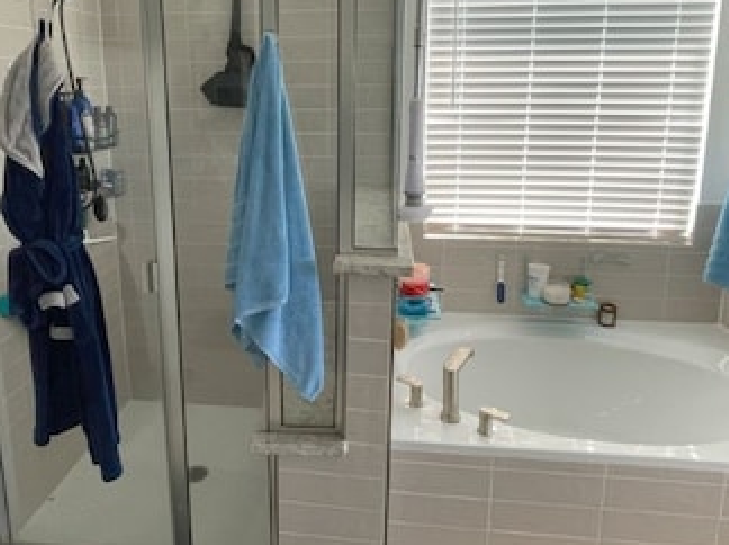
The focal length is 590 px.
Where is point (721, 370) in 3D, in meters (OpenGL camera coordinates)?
(1.33, -0.34, -2.42)

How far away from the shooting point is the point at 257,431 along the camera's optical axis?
1.74m

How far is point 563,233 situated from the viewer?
2.65m

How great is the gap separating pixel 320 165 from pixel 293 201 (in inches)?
5.3

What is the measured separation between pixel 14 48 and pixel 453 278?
1.91 metres

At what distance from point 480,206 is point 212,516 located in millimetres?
1615

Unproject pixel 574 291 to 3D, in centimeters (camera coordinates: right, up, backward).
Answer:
(88, -6, -262)

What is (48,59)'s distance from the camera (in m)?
1.41

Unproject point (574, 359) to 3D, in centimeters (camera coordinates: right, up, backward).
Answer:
(86, -33, -261)

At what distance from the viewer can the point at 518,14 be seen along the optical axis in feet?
7.79

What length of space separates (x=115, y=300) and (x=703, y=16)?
8.09 feet

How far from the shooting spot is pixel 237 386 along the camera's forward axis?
182 cm

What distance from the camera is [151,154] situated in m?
1.61

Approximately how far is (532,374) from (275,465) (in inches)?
51.1

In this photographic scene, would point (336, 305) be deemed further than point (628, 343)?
No

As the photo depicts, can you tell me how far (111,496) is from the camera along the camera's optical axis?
6.71 ft

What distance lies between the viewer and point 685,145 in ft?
8.25

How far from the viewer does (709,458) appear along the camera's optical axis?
178cm

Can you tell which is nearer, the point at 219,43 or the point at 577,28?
the point at 219,43

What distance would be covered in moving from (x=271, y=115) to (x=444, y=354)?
146 cm
